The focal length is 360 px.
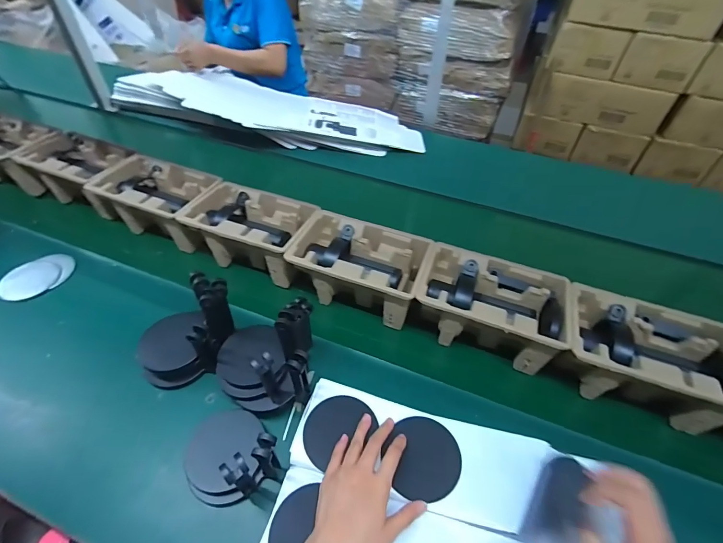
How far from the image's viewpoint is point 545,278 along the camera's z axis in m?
0.591

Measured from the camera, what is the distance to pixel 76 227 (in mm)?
795

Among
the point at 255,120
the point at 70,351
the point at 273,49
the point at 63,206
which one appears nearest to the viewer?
the point at 70,351

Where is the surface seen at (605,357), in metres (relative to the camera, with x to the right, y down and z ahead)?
(0.330, 0.116, 0.481)

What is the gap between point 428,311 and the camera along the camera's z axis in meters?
0.646

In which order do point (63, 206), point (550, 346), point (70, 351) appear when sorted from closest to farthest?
1. point (550, 346)
2. point (70, 351)
3. point (63, 206)

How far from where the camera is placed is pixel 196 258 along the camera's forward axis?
82.0cm

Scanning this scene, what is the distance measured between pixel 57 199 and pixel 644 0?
6.297 feet

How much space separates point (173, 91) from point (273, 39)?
0.452m

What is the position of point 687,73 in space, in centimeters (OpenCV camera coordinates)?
(124.3, -75.5, 135.6)

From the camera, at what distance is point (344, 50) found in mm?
1835

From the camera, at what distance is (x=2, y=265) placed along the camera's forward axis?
68.7 centimetres

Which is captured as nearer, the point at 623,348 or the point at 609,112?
the point at 623,348

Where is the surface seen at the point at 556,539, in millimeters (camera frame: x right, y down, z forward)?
(204, 280, 372)

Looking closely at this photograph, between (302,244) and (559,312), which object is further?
(302,244)

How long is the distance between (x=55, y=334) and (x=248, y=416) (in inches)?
14.73

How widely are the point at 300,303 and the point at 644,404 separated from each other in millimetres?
540

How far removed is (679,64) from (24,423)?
2129 millimetres

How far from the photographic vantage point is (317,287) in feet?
2.036

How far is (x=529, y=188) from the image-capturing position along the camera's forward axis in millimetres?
1841

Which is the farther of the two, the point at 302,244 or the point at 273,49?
the point at 273,49

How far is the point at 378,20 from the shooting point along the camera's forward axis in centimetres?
169.4

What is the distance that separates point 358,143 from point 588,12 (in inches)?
42.71
